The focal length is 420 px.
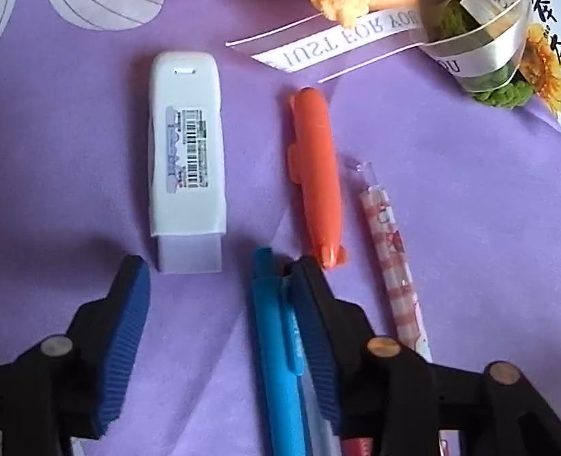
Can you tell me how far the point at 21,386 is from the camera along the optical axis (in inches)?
2.52

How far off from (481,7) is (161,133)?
144 millimetres

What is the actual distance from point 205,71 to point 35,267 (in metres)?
0.087

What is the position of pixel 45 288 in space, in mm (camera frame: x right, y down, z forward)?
(-74, 22, 118)

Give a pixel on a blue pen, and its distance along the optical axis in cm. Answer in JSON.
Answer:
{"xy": [279, 397], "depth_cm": 11.8}

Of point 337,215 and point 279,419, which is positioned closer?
point 279,419

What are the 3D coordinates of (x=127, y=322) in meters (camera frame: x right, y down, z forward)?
(-0.036, 0.024, 0.095)

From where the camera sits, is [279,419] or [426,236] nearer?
[279,419]

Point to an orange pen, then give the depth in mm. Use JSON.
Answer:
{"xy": [314, 180], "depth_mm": 139}

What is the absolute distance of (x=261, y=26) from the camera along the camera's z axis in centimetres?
16.2

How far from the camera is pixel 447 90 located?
0.174 meters

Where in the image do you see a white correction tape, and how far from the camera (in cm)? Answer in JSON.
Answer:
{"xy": [185, 154], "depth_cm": 12.4}

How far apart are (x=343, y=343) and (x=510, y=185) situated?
13.1 centimetres

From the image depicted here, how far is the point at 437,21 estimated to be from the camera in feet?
0.527

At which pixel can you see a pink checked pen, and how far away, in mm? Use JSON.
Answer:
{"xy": [393, 262], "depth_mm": 140}

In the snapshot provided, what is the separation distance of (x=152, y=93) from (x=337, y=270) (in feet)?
0.283

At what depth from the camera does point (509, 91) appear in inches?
6.16

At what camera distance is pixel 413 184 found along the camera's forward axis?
6.21 inches

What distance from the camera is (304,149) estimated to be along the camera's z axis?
0.467 feet

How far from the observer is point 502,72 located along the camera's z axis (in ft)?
0.482

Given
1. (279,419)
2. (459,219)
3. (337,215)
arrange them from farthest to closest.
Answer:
(459,219) → (337,215) → (279,419)
